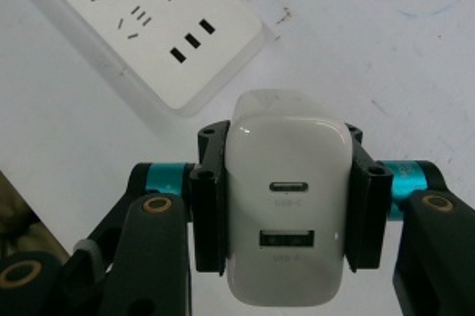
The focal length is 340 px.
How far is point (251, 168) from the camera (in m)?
0.081
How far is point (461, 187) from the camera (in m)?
0.233
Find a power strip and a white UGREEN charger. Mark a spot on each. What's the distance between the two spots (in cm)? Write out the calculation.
Power strip: at (179, 30), depth ~ 23.2 cm
White UGREEN charger: at (288, 142), depth ~ 7.9 cm
Gap across the image ~ 8.9 cm
Depth gap = 23.2 - 7.9 = 15.3 cm
Straight-line distance = sqrt(gap across the image**2 + depth gap**2) = sqrt(8.9**2 + 15.3**2) = 17.7 cm
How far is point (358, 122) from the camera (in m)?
0.245
